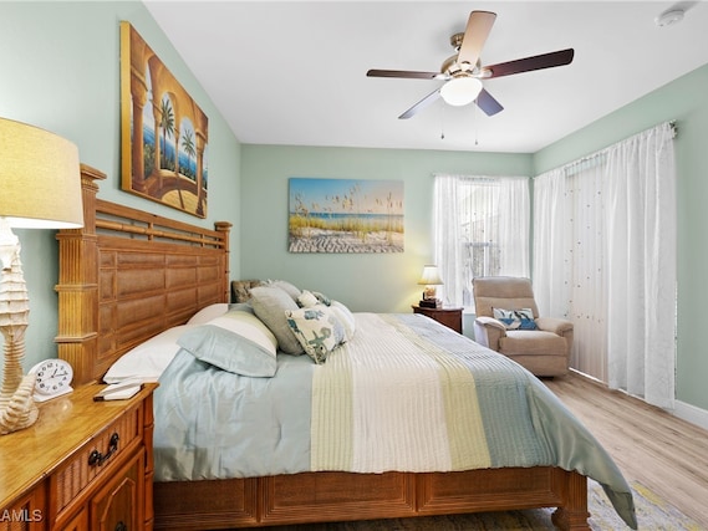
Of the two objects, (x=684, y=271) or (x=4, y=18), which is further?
(x=684, y=271)

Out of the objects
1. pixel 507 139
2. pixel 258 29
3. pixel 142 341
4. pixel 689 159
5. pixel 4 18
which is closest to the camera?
pixel 4 18

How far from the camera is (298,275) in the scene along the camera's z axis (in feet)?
14.2

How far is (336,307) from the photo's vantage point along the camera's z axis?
256 centimetres

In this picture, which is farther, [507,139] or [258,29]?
[507,139]

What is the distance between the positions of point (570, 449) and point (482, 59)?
99.7 inches

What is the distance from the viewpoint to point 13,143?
2.56 feet

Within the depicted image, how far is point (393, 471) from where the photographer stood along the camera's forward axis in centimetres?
151

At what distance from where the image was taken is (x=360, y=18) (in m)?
2.07

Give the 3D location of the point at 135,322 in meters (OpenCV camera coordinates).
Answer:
(-1.09, 0.28, 1.70)

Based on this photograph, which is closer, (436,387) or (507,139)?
(436,387)

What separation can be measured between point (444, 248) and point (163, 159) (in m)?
3.40

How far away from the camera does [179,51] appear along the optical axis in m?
2.39

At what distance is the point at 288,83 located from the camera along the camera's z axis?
2831 mm

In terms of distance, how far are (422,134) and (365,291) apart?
2.01 m

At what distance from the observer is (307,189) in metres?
4.27

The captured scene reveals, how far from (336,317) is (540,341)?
7.92 feet

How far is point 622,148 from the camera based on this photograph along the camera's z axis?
3.20 m

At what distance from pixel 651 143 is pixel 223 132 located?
3.93m

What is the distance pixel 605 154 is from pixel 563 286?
149 cm

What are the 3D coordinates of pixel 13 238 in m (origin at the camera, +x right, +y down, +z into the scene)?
(-0.90, -0.07, 0.90)

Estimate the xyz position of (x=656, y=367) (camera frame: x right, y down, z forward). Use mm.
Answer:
(2512, 848, 2832)

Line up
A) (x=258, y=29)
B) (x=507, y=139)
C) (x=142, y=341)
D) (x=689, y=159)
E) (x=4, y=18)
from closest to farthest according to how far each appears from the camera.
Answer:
(x=4, y=18)
(x=142, y=341)
(x=258, y=29)
(x=689, y=159)
(x=507, y=139)
